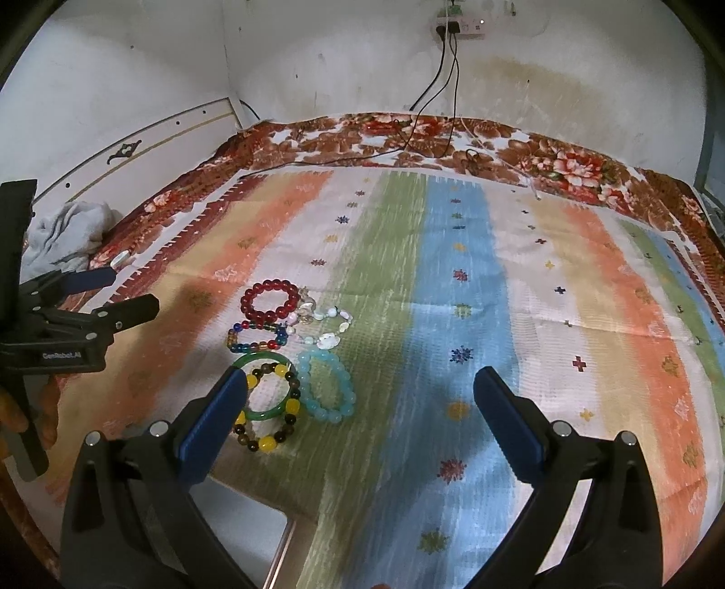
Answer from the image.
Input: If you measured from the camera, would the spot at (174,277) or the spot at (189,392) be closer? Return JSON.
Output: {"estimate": "spot at (189,392)"}
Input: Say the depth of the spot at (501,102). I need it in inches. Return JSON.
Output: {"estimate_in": 28.1}
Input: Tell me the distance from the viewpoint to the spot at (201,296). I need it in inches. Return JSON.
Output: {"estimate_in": 13.2}
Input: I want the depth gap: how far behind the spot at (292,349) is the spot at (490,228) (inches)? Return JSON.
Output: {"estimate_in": 5.9}
